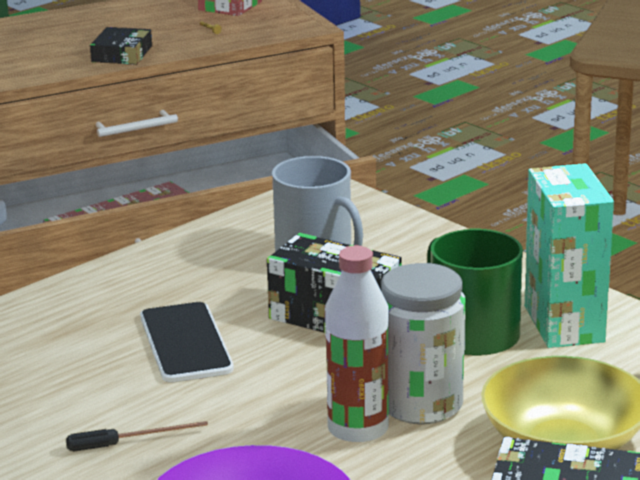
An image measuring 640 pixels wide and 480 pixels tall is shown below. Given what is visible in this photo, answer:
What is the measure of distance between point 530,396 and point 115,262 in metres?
0.54

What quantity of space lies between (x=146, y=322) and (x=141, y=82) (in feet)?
2.51

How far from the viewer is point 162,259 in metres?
2.05

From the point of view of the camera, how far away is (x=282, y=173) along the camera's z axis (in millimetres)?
2012

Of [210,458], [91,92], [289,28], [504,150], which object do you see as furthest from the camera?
[504,150]

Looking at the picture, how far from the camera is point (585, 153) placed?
123.23 inches

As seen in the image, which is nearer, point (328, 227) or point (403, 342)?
point (403, 342)

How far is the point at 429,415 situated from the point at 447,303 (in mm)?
114

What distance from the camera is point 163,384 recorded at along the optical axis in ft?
5.91

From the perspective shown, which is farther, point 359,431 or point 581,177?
point 581,177

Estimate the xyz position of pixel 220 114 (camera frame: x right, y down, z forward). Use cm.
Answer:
(-14.4, -18.2, 266.7)

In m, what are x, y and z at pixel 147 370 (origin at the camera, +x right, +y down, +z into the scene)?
(-0.171, 0.130, 1.826)

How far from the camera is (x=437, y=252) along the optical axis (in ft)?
6.11

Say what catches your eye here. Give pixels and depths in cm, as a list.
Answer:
- bottle (357, 351): 165.7 cm
- jar (424, 342): 167.9 cm

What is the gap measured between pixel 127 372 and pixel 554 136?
2251 millimetres

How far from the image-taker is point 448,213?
11.808 ft

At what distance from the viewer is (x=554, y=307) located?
1.83 m

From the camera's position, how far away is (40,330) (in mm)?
1904
